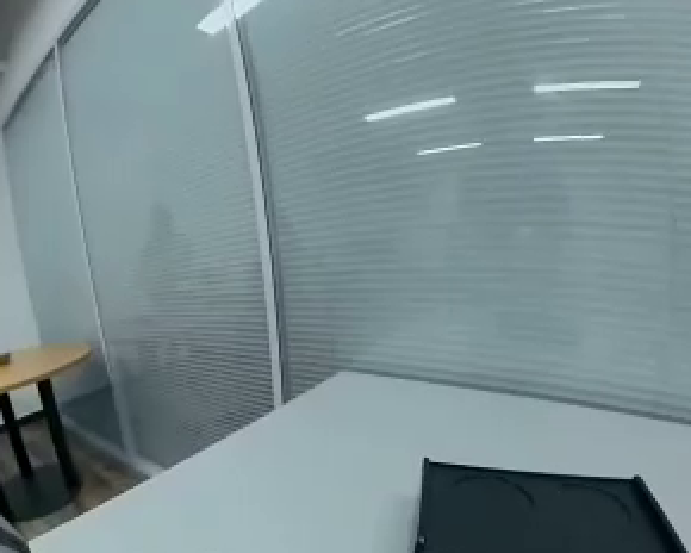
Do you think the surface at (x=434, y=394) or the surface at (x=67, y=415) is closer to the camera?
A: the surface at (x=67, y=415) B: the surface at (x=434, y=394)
B
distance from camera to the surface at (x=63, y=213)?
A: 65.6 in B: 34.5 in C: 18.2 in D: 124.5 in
A
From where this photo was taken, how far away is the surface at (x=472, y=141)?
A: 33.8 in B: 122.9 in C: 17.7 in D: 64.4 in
A
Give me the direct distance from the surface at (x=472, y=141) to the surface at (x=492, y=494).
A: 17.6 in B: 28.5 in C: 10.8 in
B
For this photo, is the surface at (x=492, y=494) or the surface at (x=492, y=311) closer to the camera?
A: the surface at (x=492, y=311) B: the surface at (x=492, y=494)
B
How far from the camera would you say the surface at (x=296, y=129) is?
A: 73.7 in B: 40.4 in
B
